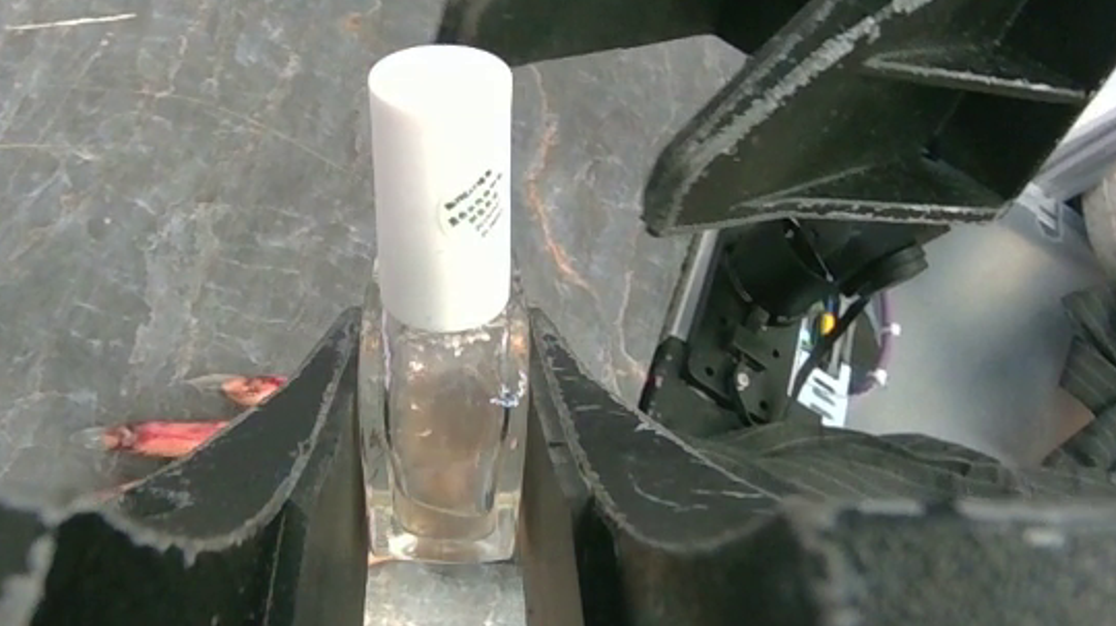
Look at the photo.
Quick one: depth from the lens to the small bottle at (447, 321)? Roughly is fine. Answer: Close to 11 cm.
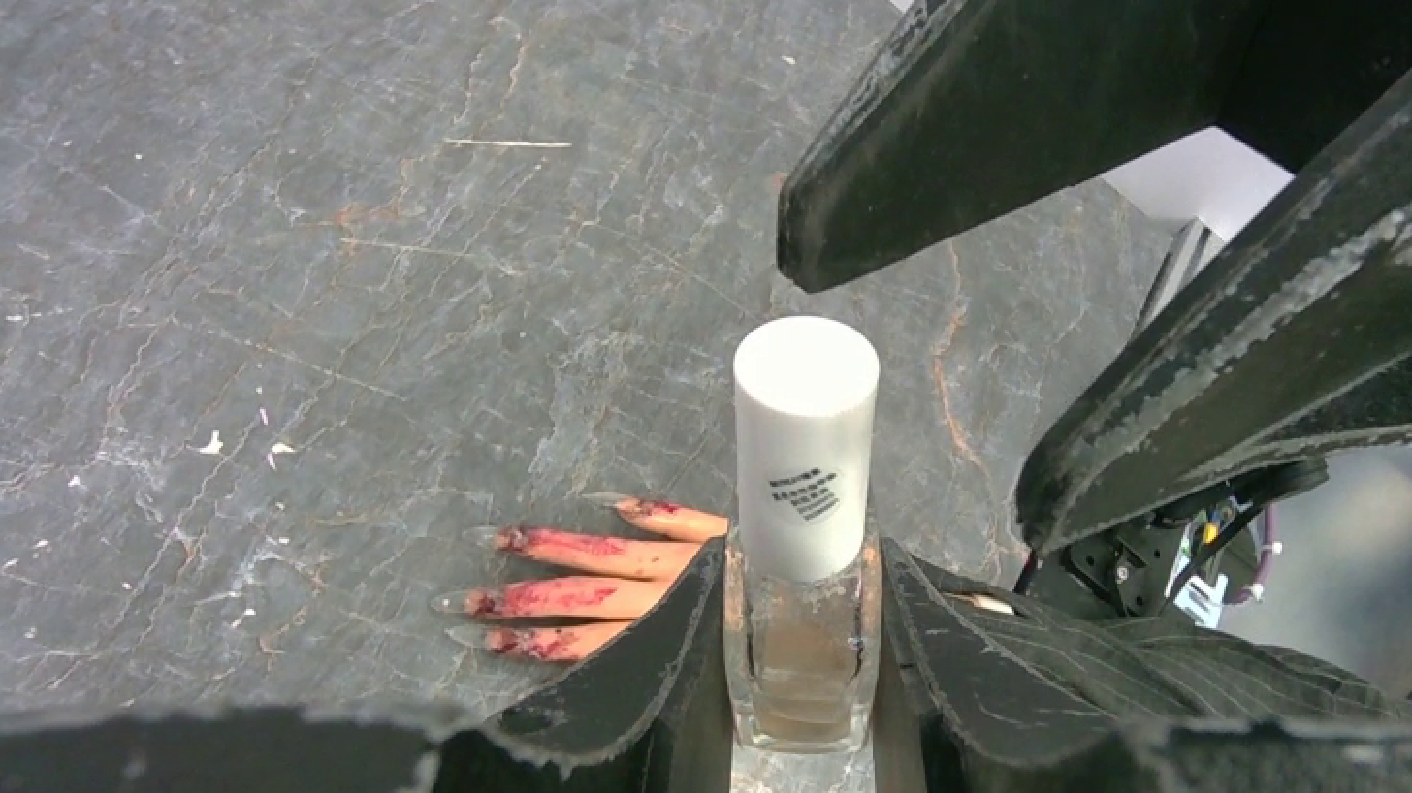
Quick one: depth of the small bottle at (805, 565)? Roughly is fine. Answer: Close to 10 cm.
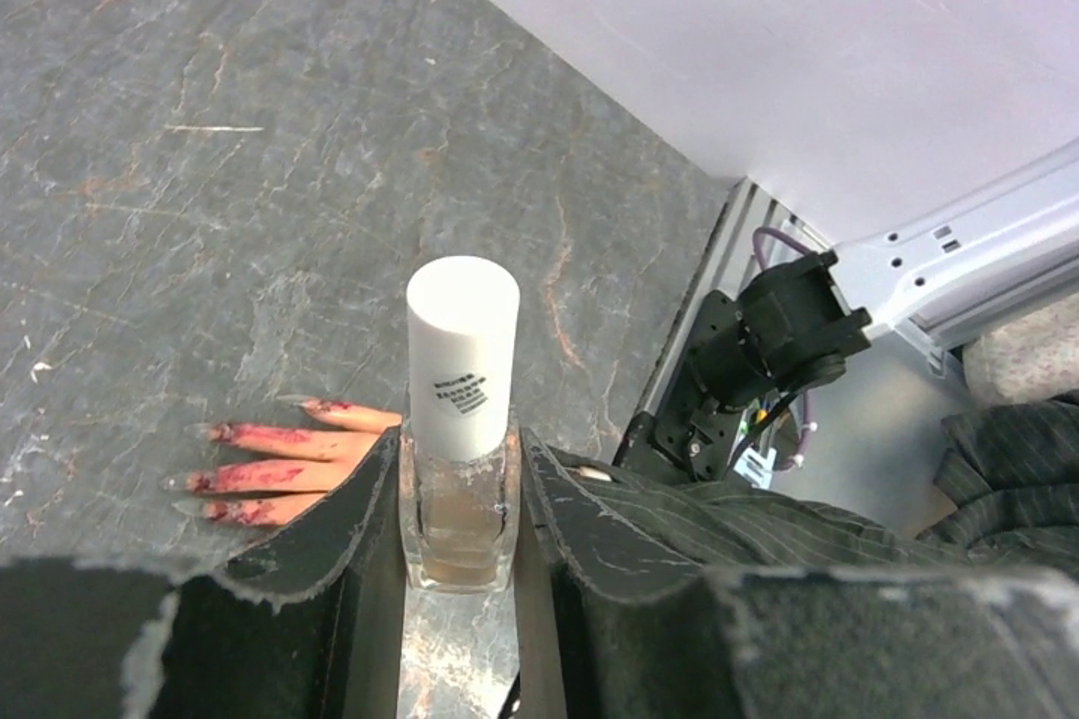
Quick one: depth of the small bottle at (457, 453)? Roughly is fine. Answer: Close to 10 cm.
